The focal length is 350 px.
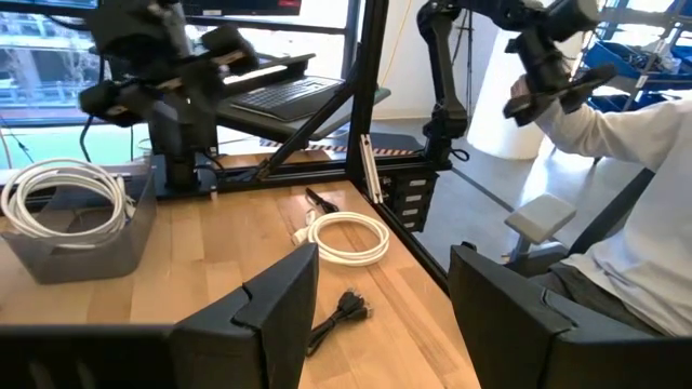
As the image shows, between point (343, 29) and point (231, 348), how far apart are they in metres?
3.65

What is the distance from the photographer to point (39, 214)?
526 mm

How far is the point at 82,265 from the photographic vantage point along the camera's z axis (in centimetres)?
46.2

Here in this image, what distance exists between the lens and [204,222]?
61.5 cm

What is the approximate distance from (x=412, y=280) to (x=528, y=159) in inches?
133.42

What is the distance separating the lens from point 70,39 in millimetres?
2610

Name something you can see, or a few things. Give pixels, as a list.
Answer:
- white coiled cable (60, 195)

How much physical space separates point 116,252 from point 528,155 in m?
3.63

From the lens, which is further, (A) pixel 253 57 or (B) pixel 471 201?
(B) pixel 471 201

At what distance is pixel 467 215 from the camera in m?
2.39

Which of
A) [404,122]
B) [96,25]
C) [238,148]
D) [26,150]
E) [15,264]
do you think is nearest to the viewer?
[96,25]

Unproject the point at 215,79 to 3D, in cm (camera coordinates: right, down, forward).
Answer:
(-14.6, -13.0, 38.1)

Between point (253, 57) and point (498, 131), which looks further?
point (498, 131)

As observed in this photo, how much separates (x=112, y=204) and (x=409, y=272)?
0.52 m

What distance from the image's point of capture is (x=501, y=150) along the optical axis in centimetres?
337.4

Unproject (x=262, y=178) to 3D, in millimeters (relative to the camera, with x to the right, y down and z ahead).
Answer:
(-180, -40, 725)

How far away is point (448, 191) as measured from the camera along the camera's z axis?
2667mm

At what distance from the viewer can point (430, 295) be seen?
52.9cm
